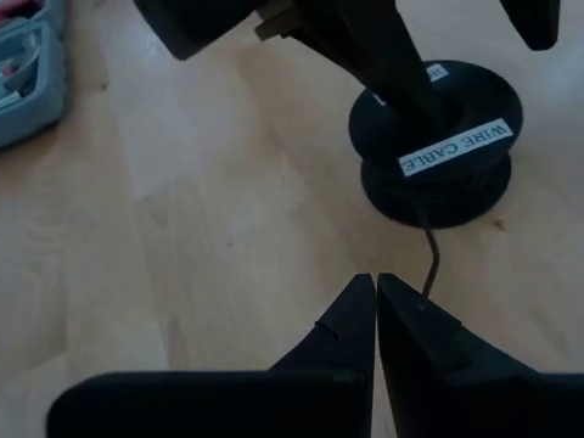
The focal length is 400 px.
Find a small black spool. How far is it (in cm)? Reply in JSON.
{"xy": [456, 190], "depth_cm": 15.4}
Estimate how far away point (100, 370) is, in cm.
16.6
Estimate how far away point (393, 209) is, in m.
0.17
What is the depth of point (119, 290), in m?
0.19
